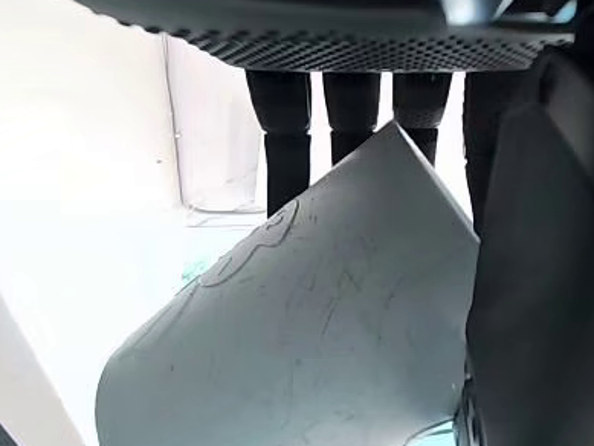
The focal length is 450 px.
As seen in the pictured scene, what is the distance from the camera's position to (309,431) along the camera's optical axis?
118 millimetres

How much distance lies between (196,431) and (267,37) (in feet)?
0.34

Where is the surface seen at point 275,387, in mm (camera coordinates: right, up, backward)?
(-5, -40, -118)

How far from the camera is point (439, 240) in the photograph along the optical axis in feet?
0.33

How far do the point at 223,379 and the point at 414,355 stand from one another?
0.164 feet

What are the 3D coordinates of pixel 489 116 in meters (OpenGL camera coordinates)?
(0.050, 0.028, -0.111)

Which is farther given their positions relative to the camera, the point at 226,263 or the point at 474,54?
the point at 226,263

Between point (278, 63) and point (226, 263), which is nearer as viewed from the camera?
point (278, 63)

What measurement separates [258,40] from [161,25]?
1.3cm

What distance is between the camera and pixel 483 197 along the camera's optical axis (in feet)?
0.39

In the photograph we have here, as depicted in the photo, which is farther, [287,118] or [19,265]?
[19,265]

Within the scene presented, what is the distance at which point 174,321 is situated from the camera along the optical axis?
13.4 centimetres

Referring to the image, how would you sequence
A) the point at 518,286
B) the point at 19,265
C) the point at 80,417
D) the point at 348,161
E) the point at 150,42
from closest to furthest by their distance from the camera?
the point at 518,286
the point at 348,161
the point at 19,265
the point at 80,417
the point at 150,42

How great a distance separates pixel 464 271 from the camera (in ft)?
0.32

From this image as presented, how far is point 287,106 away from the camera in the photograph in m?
0.13

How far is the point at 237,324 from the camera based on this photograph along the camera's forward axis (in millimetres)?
122

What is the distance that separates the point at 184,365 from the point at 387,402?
5.5 centimetres

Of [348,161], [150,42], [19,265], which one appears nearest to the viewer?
[348,161]

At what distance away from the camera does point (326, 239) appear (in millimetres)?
115

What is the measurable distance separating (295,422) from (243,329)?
2.6 cm

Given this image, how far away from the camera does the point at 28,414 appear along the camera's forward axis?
33.5 cm

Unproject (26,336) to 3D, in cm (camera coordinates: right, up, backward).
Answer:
(-14.3, -6.0, -28.0)

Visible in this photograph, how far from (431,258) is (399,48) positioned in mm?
50
